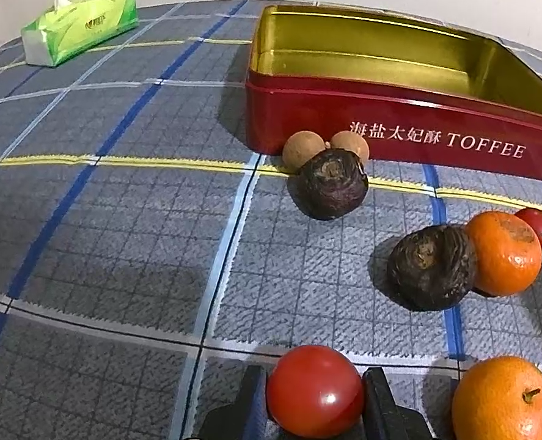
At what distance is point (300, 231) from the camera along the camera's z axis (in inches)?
7.08

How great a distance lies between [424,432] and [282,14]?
1.130 feet

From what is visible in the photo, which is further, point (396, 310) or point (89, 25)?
point (89, 25)

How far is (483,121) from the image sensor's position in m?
0.20

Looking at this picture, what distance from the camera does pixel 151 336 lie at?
0.14 metres

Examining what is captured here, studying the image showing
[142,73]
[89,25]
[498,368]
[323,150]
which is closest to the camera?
[498,368]

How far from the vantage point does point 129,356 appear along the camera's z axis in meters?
0.14

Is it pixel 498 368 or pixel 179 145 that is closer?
pixel 498 368

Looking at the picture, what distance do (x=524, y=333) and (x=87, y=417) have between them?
193 mm

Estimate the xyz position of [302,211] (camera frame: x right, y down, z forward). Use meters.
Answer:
(0.016, -0.005, 0.191)

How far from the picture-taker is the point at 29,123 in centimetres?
27.5

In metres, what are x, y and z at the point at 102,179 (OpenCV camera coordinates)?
(-0.102, -0.027, 0.212)

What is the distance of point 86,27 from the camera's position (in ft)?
1.22

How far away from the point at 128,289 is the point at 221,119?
0.464 feet

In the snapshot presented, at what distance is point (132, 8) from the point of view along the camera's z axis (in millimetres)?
417

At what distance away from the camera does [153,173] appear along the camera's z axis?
0.21 m

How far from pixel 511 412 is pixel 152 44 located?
44.7cm

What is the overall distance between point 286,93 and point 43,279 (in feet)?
0.51

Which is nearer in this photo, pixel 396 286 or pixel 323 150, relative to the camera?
pixel 396 286

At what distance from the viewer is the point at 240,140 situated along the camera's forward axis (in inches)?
9.27

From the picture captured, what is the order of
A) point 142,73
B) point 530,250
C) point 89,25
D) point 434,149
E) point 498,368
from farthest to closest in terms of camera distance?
point 89,25 → point 142,73 → point 434,149 → point 530,250 → point 498,368

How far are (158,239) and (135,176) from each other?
0.180 feet

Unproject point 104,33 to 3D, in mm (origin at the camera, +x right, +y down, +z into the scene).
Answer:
(-213, -241, 401)
